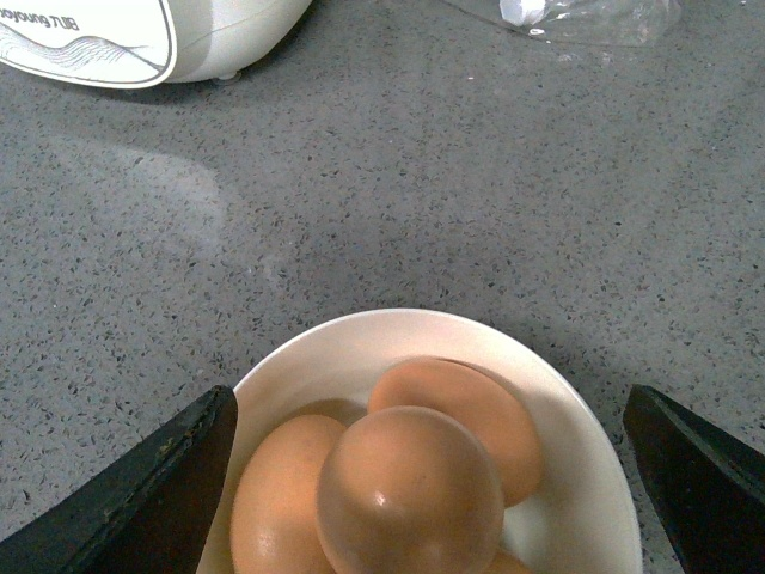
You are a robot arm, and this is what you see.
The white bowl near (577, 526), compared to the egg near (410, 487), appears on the right side in the image.
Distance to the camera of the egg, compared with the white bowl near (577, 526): closer.
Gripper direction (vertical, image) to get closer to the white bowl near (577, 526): down.
